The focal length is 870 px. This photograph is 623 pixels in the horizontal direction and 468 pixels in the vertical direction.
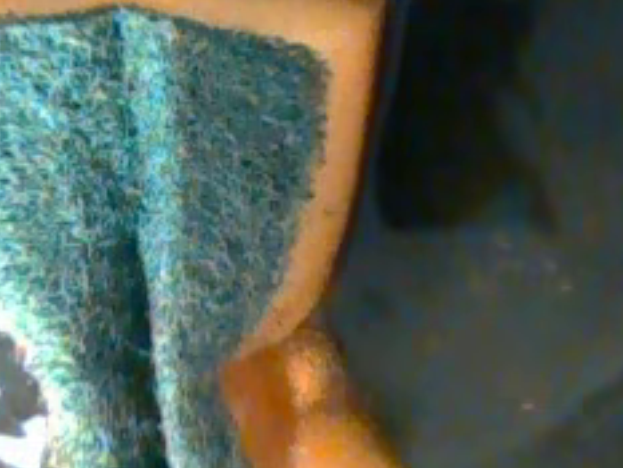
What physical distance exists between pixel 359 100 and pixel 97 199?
3.1 centimetres

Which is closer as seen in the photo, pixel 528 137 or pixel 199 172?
pixel 199 172

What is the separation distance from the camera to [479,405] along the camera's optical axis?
14.8 centimetres

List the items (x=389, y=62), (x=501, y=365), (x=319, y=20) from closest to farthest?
1. (x=319, y=20)
2. (x=389, y=62)
3. (x=501, y=365)

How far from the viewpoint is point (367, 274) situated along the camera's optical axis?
0.453 ft

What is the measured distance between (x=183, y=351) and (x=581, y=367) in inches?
2.86

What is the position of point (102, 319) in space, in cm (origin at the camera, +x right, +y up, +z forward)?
(-2.4, -1.0, 10.6)

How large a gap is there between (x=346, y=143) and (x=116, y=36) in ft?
0.089

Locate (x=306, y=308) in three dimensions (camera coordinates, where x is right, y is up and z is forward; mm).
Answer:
(0, -10, 116)

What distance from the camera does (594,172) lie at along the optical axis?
0.424 ft

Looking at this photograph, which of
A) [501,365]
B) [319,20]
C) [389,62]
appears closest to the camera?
[319,20]

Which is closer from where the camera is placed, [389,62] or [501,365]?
[389,62]

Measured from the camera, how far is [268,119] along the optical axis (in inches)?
3.75

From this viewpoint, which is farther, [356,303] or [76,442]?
[356,303]

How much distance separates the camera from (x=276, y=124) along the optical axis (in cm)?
9.5

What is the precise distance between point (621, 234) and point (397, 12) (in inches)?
1.98

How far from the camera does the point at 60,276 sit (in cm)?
10.4

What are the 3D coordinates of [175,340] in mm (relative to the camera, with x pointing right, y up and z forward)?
(-16, -13, 105)

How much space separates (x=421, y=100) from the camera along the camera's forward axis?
126mm

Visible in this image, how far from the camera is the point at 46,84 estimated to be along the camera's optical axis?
0.314 feet

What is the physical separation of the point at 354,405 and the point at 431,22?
0.202 ft

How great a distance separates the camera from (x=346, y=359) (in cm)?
14.5

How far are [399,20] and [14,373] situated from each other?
8.4 cm
